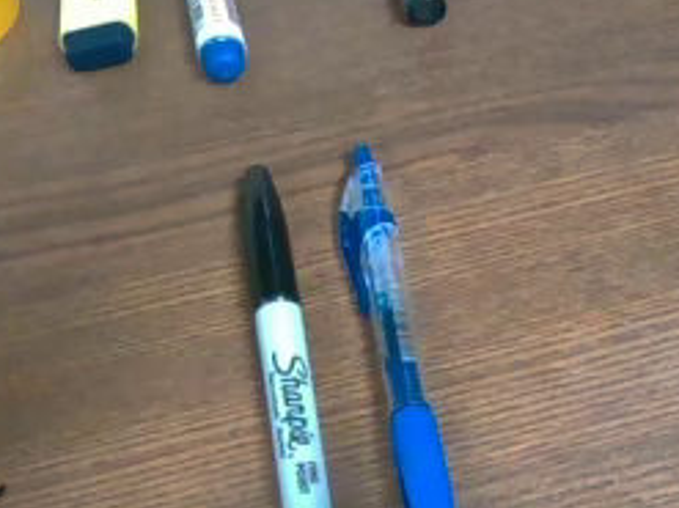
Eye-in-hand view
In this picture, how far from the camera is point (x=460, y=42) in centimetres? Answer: 29.9
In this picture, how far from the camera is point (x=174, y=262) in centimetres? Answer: 26.5
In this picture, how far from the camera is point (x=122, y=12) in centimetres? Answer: 31.2
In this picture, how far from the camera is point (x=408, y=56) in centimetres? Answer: 29.9
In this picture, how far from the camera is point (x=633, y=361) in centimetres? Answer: 22.3
